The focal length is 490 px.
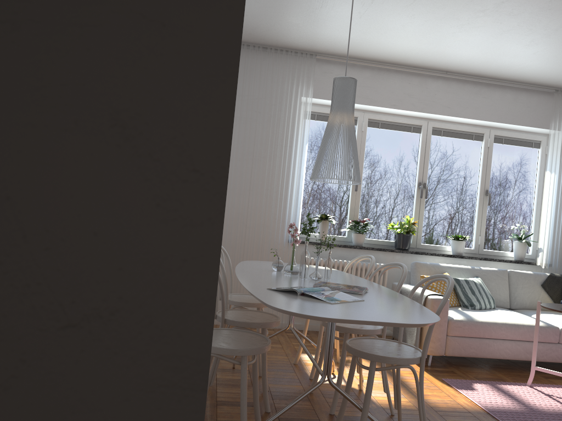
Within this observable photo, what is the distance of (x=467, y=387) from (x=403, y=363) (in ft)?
5.40

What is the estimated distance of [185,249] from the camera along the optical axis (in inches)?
12.9

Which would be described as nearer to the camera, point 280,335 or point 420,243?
point 280,335

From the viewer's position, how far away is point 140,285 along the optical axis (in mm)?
324

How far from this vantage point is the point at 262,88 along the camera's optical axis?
5.00 m

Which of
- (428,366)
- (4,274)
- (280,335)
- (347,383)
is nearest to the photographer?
(4,274)

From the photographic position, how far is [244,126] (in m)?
4.95

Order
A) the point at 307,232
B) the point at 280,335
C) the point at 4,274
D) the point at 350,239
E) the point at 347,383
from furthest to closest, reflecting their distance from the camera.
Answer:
the point at 350,239 → the point at 280,335 → the point at 307,232 → the point at 347,383 → the point at 4,274

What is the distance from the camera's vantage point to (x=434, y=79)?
5310 millimetres

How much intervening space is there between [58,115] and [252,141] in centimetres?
471

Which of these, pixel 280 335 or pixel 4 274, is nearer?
pixel 4 274

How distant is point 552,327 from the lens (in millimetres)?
4288

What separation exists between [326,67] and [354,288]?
3189 mm

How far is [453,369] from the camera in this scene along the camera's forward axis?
13.7ft

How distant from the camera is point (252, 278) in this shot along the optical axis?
2820mm

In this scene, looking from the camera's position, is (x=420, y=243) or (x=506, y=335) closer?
(x=506, y=335)

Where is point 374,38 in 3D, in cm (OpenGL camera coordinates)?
(87, 169, -454)

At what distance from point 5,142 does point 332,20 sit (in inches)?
170

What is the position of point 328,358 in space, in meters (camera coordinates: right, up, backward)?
(0.24, -0.69, -2.41)

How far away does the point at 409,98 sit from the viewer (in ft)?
17.3

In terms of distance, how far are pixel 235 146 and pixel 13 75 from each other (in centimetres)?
469

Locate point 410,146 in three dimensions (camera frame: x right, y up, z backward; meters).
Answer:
(1.47, 0.83, -5.55)

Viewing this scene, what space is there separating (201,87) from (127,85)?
0.16 feet
